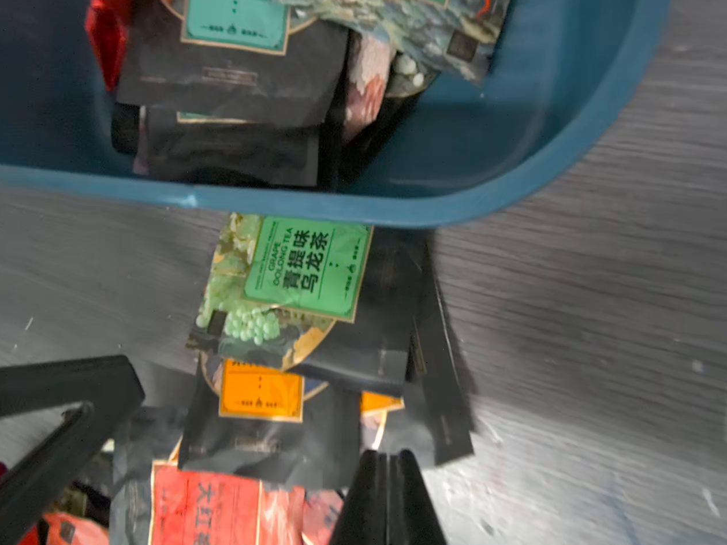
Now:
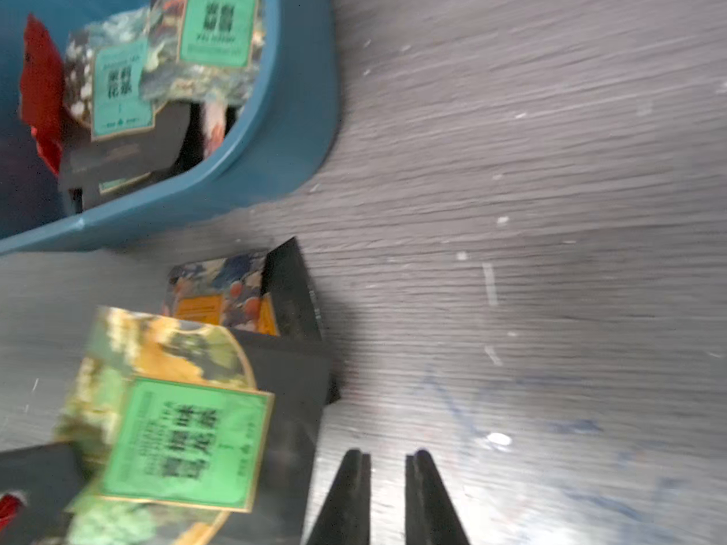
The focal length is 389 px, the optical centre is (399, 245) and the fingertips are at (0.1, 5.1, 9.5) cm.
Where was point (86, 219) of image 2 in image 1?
[199, 198]
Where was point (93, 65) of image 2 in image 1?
out of view
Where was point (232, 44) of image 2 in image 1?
out of view
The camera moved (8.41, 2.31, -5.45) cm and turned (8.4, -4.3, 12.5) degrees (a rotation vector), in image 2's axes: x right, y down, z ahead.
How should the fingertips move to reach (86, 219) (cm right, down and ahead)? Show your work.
In image 1: (199, 198)
Lens distortion: small
Without the rotation = (199, 198) rotated by (-8.4, 4.3, -12.5) degrees = (235, 295)
Shift in x = 235 - 86 = 149 px
Pixels from centre = 235 - 399 = -164 px
Depth = (focal length · move right - pixels from centre · move ahead) / shift = (389 · 8.41 - (-164) · (-5.45)) / 149 = (3271.49 - 893.8) / 149 = 2377.69 / 149 = 16.0 cm
Right of the camera = (x - centre x) · depth / focal length = (86 - 399) · 16.0 / 389 = -12.9 cm
Down from the camera = (y - centre y) · depth / focal length = (219 - 245) · 16.0 / 389 = -1.1 cm
From the fingertips = (right, down, depth) - fingertips = (-12.9, -1.1, 16.0) - (0.1, 5.1, 9.5) = (-13.0, -6.2, 6.5) cm
Between the fingers? no
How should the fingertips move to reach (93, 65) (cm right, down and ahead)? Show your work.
In image 1: out of view, so can't triangulate
Depth ≈ 20.5 cm
Right of the camera ≈ -16.2 cm
Down from the camera ≈ -8.9 cm
From the fingertips = (right, down, depth) - fingertips = (-16.2, -8.9, 20.5) - (0.1, 5.1, 9.5) = (-16.3, -14.0, 11.0) cm
Between the fingers? no
